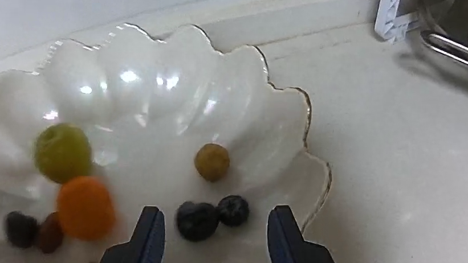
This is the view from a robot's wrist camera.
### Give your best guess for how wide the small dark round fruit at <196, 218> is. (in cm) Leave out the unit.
2.7

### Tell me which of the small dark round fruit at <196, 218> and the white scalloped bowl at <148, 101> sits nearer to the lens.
small dark round fruit

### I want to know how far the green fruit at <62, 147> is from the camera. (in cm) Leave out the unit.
24.3

